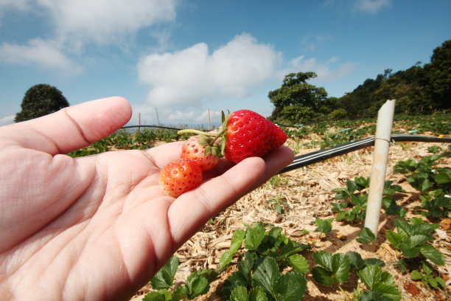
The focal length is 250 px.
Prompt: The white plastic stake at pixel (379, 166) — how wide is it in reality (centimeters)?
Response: 3.5

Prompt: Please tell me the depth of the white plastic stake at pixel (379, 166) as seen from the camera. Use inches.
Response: 29.0

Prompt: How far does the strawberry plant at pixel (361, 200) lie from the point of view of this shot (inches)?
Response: 33.4

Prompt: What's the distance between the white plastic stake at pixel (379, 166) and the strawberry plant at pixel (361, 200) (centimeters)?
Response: 16.5

